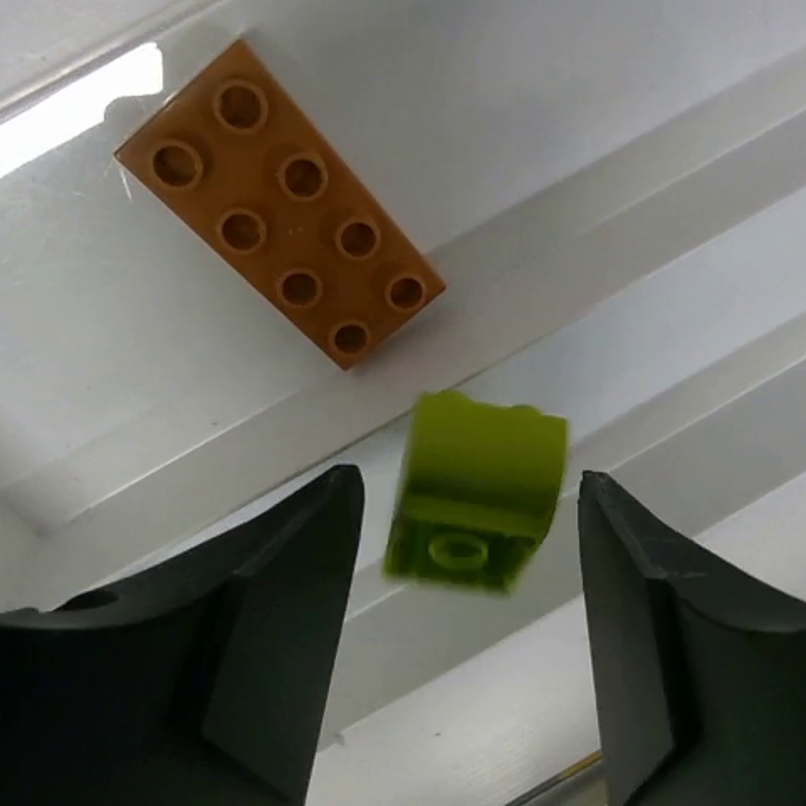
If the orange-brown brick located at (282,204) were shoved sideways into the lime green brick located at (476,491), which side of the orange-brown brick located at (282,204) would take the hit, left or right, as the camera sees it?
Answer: Right.
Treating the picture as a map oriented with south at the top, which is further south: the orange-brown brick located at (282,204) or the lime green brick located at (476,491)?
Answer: The orange-brown brick.
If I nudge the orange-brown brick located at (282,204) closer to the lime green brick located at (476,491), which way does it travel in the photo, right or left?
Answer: Right.
